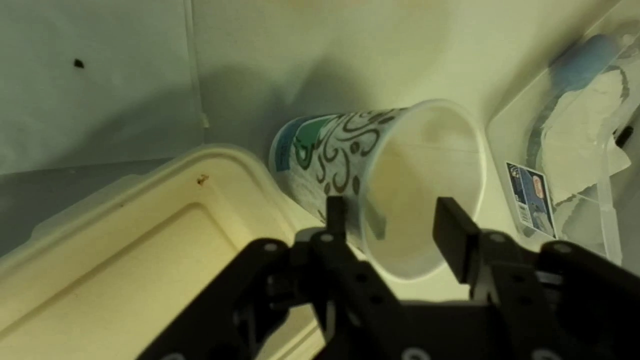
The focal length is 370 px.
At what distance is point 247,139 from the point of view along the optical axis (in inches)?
9.48

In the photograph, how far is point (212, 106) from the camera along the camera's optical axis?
0.225 meters

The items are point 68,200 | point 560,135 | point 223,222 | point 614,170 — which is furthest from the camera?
point 614,170

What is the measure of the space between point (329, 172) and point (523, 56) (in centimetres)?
27.8

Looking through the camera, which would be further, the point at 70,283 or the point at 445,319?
the point at 70,283

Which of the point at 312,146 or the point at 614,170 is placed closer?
the point at 312,146

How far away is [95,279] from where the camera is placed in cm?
21.5

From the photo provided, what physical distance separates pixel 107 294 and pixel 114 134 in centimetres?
9.6

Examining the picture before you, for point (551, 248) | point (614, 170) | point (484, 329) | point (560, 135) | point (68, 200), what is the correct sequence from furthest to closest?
point (614, 170) > point (560, 135) > point (68, 200) > point (551, 248) > point (484, 329)

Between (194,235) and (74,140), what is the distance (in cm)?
8.6

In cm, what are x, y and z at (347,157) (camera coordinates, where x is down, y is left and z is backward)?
(-1.1, -1.2, -17.3)

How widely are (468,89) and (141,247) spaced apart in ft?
0.949

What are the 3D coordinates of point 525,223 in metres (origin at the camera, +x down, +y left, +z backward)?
(0.045, -0.214, -0.386)

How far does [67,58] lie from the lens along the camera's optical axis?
0.186 m

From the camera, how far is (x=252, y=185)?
20.5 cm

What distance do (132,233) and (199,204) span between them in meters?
0.041

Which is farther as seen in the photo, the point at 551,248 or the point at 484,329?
the point at 551,248

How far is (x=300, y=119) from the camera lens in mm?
248

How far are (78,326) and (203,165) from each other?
12.4cm

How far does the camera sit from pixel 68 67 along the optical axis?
0.188 meters

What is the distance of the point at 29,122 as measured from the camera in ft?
0.610

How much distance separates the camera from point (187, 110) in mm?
219

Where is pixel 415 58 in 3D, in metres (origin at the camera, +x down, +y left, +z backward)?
(-0.097, -0.075, -0.291)
